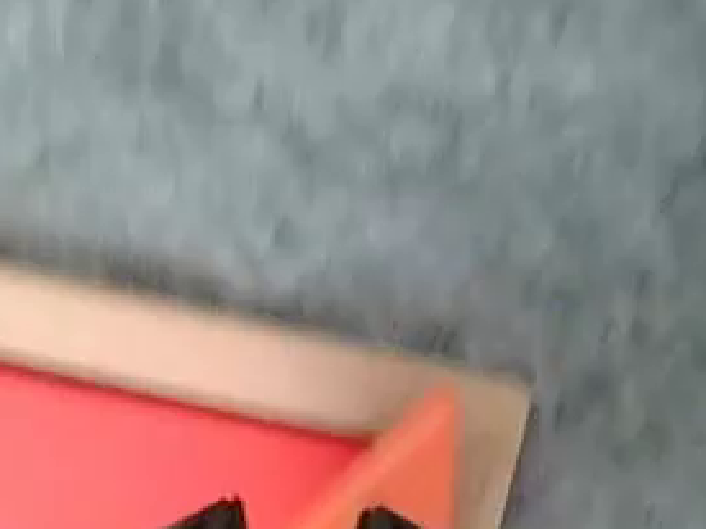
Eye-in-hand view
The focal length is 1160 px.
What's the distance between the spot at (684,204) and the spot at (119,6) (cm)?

7.5 centimetres.

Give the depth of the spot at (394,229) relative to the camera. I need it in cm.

15.0 centimetres.

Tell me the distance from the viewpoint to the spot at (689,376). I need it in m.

0.153 metres.

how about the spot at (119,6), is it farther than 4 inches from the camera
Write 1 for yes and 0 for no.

1

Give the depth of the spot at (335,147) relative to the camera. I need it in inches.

5.9 inches.

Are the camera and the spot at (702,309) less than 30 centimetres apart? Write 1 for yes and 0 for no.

1

